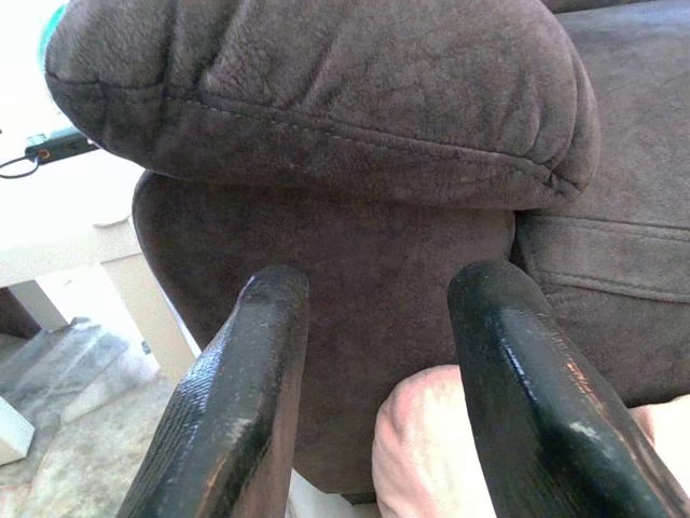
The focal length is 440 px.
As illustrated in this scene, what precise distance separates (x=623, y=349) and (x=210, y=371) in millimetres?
288

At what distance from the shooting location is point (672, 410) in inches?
11.14

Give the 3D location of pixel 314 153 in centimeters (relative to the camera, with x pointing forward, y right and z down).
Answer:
(16.6, -1.3, -3.8)

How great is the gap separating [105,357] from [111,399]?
0.344ft

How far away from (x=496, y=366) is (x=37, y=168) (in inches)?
26.63

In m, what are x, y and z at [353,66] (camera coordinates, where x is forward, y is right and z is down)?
(0.152, 0.002, -0.066)

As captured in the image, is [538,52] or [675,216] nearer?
[538,52]

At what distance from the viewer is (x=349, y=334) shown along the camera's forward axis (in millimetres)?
282

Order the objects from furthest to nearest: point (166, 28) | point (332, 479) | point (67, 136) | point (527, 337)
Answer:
point (67, 136) > point (332, 479) > point (166, 28) > point (527, 337)

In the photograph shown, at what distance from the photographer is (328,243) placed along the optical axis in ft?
0.780

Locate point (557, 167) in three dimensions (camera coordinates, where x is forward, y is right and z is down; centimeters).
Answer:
(18.8, 9.2, -3.7)

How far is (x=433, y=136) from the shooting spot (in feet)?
0.537

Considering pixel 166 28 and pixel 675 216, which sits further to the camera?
pixel 675 216

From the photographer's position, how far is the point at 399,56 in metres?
0.154

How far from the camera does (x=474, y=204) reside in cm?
19.7

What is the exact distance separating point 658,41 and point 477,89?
318mm

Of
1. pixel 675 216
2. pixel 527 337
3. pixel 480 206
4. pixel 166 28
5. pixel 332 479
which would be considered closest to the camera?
pixel 527 337

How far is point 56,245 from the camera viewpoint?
1.439ft

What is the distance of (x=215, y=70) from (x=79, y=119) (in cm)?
6.0

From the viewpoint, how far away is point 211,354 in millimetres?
65

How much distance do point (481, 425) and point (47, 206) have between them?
0.541 m

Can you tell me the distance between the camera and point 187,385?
0.061 metres

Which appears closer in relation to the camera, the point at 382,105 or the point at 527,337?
the point at 527,337
